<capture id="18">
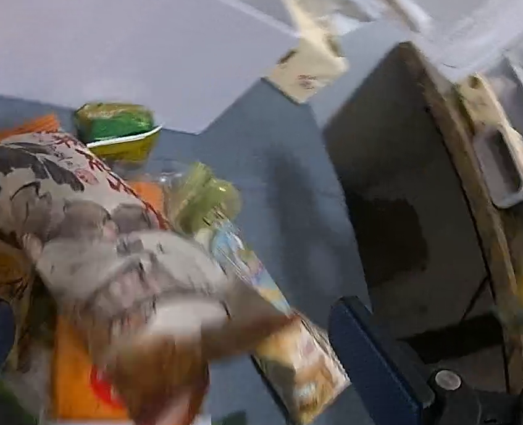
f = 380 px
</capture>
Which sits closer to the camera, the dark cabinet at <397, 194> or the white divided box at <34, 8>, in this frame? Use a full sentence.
In this photo, of the dark cabinet at <397, 194> and the white divided box at <34, 8>, the one closer to the camera is the white divided box.

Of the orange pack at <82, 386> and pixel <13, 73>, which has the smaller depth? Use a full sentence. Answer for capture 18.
In the comparison between the orange pack at <82, 386> and pixel <13, 73>, the closer to the camera is the orange pack at <82, 386>.

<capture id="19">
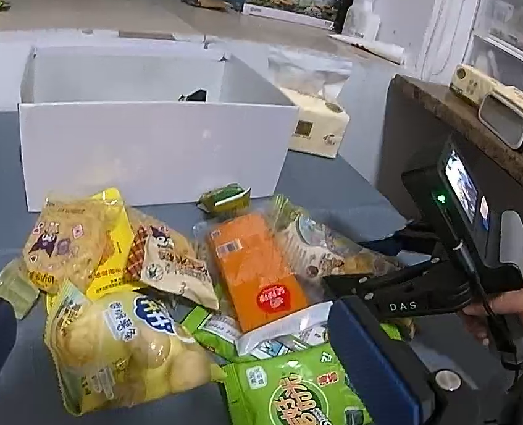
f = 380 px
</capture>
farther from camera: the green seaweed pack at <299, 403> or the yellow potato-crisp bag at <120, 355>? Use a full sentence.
Of the green seaweed pack at <299, 403> and the yellow potato-crisp bag at <120, 355>, the one with the larger depth is the green seaweed pack.

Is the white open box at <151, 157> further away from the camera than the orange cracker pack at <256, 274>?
yep

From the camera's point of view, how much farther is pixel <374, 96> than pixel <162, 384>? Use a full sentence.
Depth-wise, pixel <374, 96> exceeds pixel <162, 384> by 60.3cm.

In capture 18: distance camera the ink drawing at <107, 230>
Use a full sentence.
Relative to the camera, the ink drawing at <107, 230> sits at a depth of 12.3cm.

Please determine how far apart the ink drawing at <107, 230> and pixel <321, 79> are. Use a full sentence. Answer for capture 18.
The Euclidean distance from the ink drawing at <107, 230> to pixel <321, 79> measures 33.3cm.

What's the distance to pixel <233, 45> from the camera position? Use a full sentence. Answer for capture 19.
The picture puts pixel <233, 45> at a depth of 58.7cm.

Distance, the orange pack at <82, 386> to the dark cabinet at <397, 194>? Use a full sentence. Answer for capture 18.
The orange pack at <82, 386> and the dark cabinet at <397, 194> sit about 133.3cm from each other.

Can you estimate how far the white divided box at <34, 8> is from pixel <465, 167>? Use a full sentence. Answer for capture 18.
In the real scene, pixel <465, 167> and the white divided box at <34, 8> are separated by 59.6cm, point to point.

